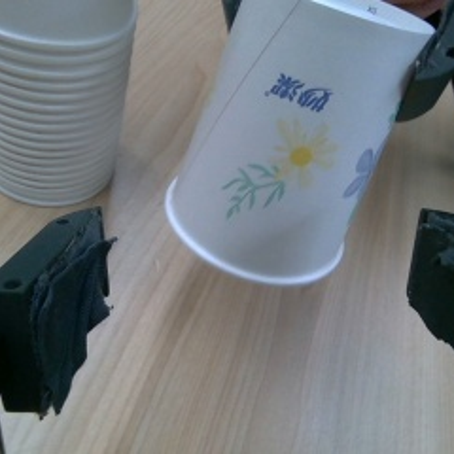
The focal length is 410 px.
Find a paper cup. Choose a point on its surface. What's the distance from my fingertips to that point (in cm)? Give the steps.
Where the fingertips would meet: pixel (254, 250), depth ~ 11.2 cm
Paper cup: pixel (265, 192), depth ~ 12.3 cm
Forward = object depth - fingertip depth = 12.3 - 11.2 = 1.1 cm
Right of the fingertips ~ 0.4 cm
Down from the fingertips ~ -1.7 cm
Total distance = sqrt(forward**2 + right**2 + down**2) = sqrt(1.1**2 + 0.4**2 + (-1.7)**2) = 2.1 cm
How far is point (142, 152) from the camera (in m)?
0.255
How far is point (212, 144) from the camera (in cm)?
12.7
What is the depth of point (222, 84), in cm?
12.2
